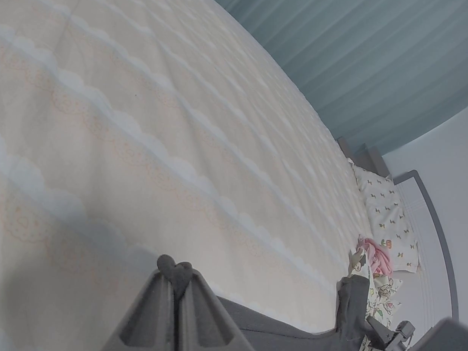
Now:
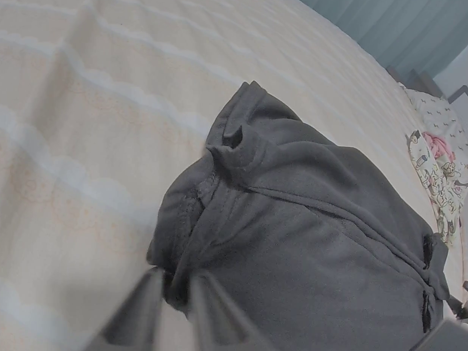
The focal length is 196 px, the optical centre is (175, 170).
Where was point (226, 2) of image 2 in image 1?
[166, 73]
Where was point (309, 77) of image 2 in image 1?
[253, 267]
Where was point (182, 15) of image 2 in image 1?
[23, 141]
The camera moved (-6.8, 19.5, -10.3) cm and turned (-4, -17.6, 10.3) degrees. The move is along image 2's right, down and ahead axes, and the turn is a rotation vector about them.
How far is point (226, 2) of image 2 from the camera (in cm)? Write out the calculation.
In image 1: (166, 73)
Lens distortion: too large to triangulate
Depth: about 29.6 cm
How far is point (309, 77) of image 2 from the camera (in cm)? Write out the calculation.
In image 1: (253, 267)
Lens distortion: too large to triangulate
Depth: about 23.8 cm
